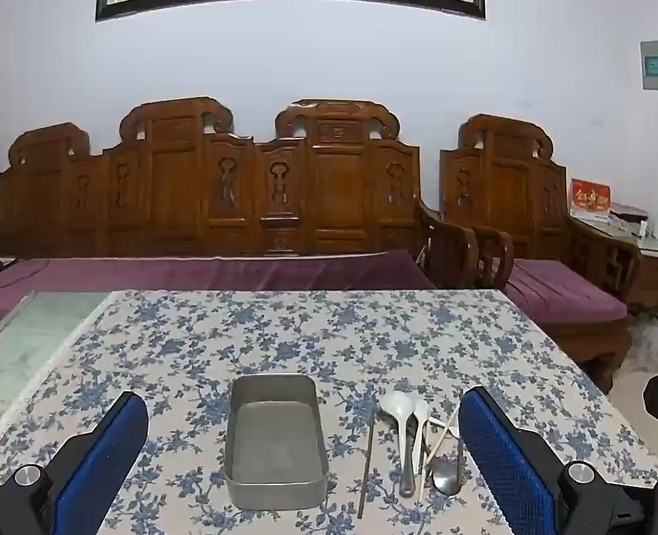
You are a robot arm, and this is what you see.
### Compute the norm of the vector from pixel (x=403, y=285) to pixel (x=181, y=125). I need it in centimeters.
That's roughly 113.6 centimeters.

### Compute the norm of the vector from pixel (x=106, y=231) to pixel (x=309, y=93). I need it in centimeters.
That's roughly 109.2 centimeters.

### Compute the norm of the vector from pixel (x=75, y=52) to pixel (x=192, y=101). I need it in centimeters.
That's roughly 72.1 centimeters.

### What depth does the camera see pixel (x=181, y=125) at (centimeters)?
Roughly 150.1 centimeters from the viewpoint.

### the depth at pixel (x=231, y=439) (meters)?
0.464 meters or so.

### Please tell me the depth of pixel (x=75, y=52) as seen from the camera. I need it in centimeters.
134.8 centimeters, roughly.

